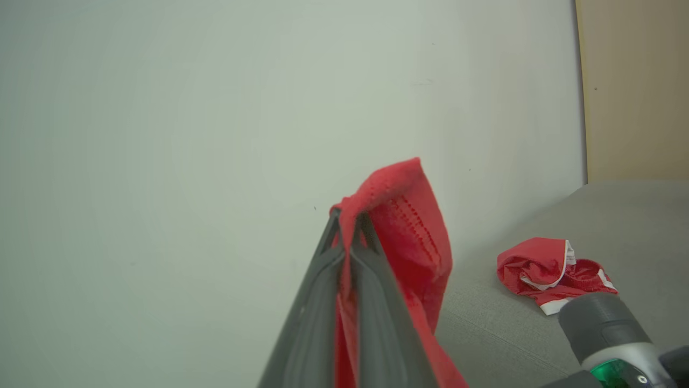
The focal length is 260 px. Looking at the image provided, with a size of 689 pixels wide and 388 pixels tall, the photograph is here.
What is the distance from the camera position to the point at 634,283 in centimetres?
46.7

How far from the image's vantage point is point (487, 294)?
56.5 centimetres

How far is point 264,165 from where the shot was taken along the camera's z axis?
1.837 feet

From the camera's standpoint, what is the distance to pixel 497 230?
0.978m

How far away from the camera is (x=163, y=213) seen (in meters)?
0.479

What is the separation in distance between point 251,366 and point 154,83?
24.17 inches

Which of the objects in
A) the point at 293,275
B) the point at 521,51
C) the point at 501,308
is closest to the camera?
the point at 501,308

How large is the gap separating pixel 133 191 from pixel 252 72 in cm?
32.1

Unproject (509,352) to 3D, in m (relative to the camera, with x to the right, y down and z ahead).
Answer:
(0.295, 0.271, 0.458)

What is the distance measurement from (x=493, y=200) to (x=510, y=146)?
8.56 inches

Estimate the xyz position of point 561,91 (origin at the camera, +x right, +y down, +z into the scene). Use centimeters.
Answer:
(96.9, -50.7, 113.8)

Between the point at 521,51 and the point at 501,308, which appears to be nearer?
the point at 501,308

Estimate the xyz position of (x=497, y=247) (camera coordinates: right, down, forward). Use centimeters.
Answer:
(44.5, 12.9, 76.4)

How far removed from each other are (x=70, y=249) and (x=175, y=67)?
368 millimetres

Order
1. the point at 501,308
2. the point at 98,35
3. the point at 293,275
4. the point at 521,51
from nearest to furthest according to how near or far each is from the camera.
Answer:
the point at 98,35 < the point at 501,308 < the point at 293,275 < the point at 521,51

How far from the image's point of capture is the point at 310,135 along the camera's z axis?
603 mm

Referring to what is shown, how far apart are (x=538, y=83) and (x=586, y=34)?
328 millimetres

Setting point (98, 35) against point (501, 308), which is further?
point (501, 308)

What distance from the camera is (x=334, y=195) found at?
644 mm

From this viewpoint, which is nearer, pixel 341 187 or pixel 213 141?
pixel 213 141

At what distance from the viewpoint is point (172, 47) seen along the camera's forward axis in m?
0.456

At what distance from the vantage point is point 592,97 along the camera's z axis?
3.553 feet

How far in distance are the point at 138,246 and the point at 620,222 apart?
1171mm
